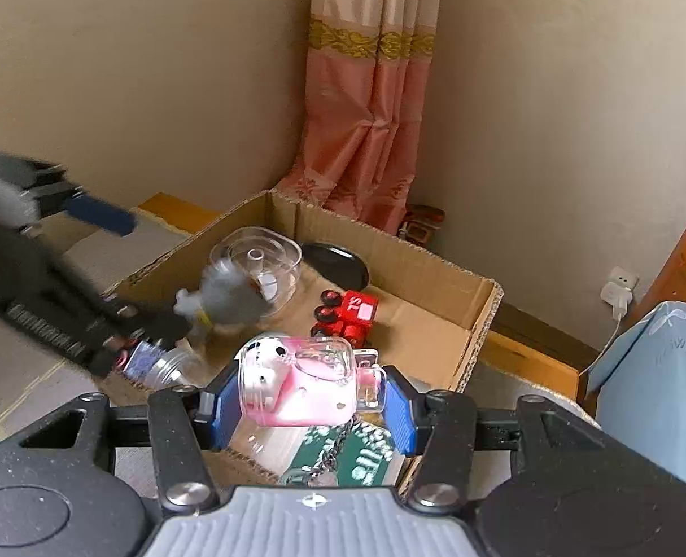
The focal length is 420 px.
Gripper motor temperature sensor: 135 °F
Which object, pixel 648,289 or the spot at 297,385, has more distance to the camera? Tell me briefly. I'd go with pixel 648,289.
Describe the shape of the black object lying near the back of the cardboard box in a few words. Round and flat
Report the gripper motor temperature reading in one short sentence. The gripper motor temperature is 135 °F.
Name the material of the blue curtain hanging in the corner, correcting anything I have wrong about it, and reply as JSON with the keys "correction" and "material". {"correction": "The curtain hanging in the corner is pink, not blue.", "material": "fabric"}
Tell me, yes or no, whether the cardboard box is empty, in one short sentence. No, the cardboard box has several items in it.
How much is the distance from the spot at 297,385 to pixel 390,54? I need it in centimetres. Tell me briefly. Around 68.0 cm.
